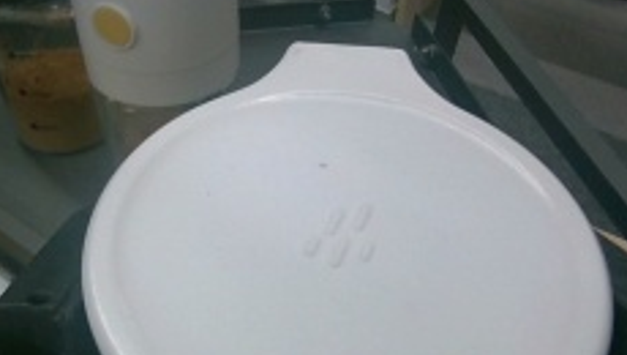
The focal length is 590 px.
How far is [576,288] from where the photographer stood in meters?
0.072

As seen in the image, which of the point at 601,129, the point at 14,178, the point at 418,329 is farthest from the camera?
the point at 601,129

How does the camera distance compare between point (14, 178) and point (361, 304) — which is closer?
point (361, 304)

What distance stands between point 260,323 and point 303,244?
0.49 inches

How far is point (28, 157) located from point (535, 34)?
6.129 feet

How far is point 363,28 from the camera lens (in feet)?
1.468

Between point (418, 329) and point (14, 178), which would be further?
point (14, 178)

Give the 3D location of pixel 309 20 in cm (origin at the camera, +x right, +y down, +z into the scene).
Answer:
(-0.4, -11.6, 44.5)

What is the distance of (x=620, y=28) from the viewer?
1967 millimetres

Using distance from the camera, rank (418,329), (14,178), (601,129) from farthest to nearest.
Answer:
(601,129), (14,178), (418,329)

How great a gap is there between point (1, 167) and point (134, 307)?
289 mm

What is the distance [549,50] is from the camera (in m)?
1.867

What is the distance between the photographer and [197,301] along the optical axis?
0.066m

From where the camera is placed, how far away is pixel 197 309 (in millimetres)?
65

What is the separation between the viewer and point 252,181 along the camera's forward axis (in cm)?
8.0

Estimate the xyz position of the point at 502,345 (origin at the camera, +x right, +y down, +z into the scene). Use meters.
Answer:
(0.020, 0.018, 0.065)

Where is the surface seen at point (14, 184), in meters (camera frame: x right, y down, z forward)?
(-0.159, 0.004, 0.303)

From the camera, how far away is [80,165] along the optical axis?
316 mm

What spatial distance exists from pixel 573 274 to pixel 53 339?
63 millimetres

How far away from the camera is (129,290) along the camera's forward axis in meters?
0.067

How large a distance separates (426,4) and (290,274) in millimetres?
2038

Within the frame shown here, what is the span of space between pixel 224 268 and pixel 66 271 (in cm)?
2.3

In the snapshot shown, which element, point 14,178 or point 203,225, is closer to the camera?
point 203,225
